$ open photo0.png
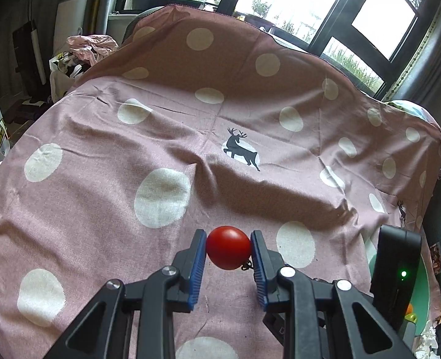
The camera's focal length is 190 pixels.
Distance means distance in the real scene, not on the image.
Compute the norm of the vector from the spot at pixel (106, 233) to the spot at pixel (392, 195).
approximately 701 mm
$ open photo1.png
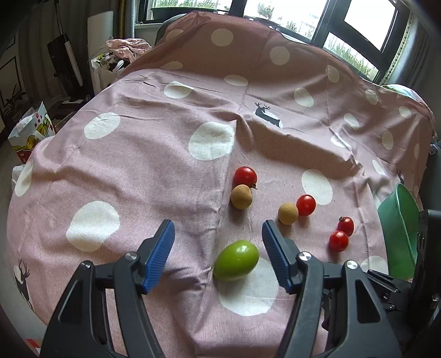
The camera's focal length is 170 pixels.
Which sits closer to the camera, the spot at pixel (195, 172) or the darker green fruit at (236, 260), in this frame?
the darker green fruit at (236, 260)
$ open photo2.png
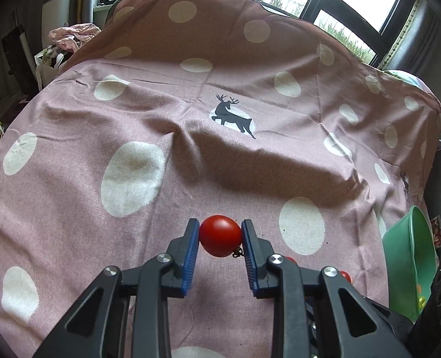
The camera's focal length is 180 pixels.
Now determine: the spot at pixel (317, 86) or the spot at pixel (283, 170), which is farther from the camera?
the spot at pixel (317, 86)
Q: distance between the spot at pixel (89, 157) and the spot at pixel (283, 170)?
approximately 206 mm
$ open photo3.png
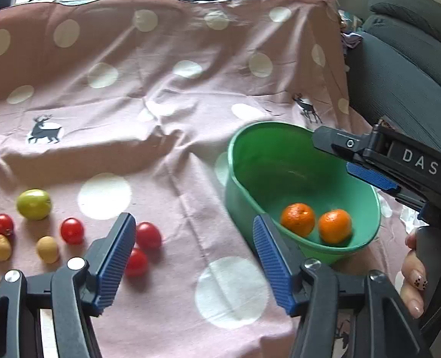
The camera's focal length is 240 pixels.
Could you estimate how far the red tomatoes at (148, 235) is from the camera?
approximately 214 mm
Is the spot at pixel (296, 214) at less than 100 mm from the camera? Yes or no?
no
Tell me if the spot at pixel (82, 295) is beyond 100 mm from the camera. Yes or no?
no
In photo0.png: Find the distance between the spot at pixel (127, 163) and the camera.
approximately 213 mm
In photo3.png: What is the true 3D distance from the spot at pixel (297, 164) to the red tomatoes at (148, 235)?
approximately 240 mm
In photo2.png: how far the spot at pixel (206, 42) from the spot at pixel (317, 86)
approximately 275 mm
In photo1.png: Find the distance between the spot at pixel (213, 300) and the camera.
approximately 118 mm
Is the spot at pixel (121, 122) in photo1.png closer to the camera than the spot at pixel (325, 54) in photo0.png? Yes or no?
yes
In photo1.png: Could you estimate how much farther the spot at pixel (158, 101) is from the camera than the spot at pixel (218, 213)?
approximately 115 mm
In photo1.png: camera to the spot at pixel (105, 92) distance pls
approximately 271 mm
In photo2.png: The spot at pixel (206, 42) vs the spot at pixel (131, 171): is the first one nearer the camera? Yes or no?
no
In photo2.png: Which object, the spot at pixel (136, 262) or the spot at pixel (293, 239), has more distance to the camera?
the spot at pixel (293, 239)
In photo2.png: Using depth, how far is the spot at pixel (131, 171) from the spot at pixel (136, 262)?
approximately 75 mm
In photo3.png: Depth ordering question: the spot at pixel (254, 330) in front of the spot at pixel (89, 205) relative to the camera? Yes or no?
yes
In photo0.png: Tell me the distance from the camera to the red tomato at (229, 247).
approximately 104 mm
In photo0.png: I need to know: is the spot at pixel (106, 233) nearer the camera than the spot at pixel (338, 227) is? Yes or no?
yes
